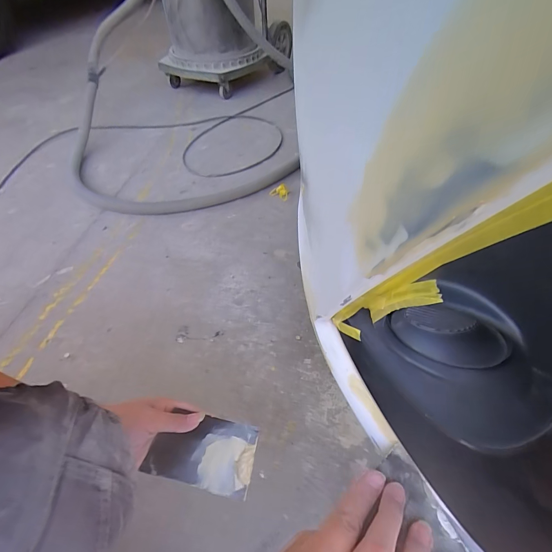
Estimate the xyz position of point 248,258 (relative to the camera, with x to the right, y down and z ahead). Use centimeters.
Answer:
(-6.5, -4.1, 75.3)

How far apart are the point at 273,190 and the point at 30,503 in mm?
816

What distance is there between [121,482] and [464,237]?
0.870ft

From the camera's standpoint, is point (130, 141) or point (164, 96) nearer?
point (130, 141)

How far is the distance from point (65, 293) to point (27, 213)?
1.273 feet

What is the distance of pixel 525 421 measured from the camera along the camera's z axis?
0.680 feet

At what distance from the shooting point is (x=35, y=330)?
650 mm

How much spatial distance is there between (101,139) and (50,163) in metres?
0.177

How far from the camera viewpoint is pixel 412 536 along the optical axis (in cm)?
23.8

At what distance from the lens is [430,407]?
0.265 m

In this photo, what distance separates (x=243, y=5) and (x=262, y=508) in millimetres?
1419

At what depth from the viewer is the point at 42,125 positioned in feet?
4.068

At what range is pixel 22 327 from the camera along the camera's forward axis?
65.7cm

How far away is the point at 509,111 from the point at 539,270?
79 millimetres

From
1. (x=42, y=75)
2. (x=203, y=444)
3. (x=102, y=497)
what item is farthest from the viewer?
(x=42, y=75)

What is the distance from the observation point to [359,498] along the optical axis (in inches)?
10.05

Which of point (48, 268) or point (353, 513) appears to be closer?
point (353, 513)

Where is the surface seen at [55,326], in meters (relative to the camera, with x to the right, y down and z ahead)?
(-0.458, 0.104, 0.657)

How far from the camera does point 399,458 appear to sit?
0.278 metres

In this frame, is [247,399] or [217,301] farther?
[217,301]

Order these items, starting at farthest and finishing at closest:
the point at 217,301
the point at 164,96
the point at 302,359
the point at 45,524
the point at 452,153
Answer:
the point at 164,96 → the point at 217,301 → the point at 302,359 → the point at 45,524 → the point at 452,153

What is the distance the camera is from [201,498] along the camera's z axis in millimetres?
468

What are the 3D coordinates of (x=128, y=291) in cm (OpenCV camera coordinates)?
(-33.5, 3.5, 72.0)
